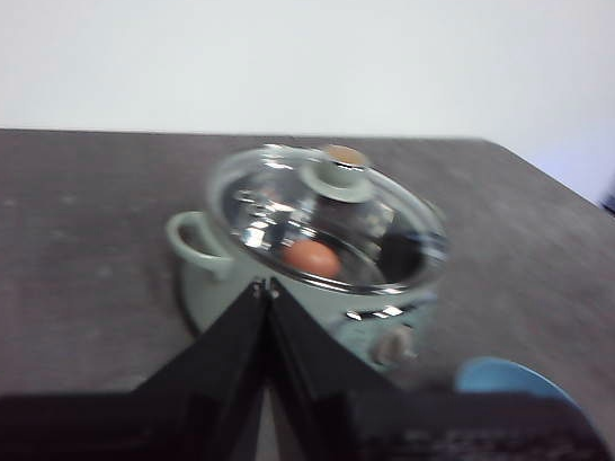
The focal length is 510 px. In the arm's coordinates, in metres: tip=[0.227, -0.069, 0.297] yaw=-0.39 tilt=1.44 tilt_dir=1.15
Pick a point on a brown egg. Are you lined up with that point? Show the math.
Brown egg: at (313, 257)
Where the gripper would land if lowered vertically: below the image
Offset right in the image ≈ 0.093 m
Offset up in the image ≈ 0.316 m
Image right, in the arm's axes = (cos(yaw), sin(yaw)) = (cos(-0.39), sin(-0.39)) = (0.925, -0.380)
Image up, in the arm's axes = (-sin(yaw), cos(yaw)) = (0.380, 0.925)
Move = offset right × image right + offset up × image up = 0.093 × (0.925, -0.380) + 0.316 × (0.380, 0.925) = (0.206, 0.257) m
Target = tip + move = (0.227, -0.069) + (0.206, 0.257) = (0.433, 0.188) m
Length of the move = √(0.206² + 0.257²) = 0.329 m
Lined up (within 0.02 m)? 0.329 ≥ 0.02, so no
